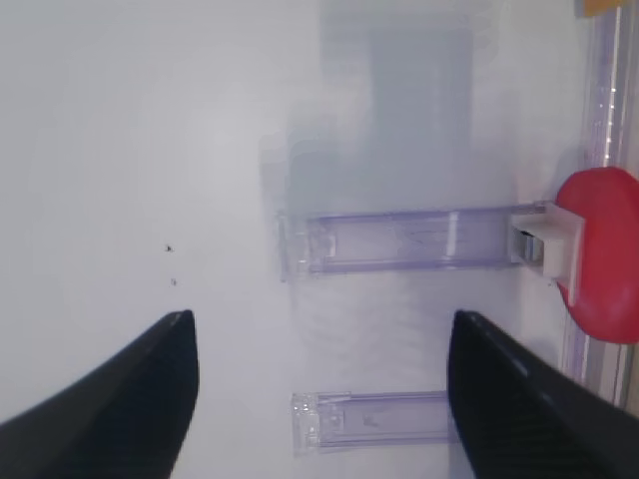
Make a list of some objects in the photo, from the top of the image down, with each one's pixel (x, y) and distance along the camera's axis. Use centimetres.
1. clear plastic tube: [468, 238], 27.5 cm
2. white plastic bracket: [549, 242], 23.1 cm
3. red round object: [606, 307], 21.5 cm
4. clear plastic tube: [324, 421], 30.3 cm

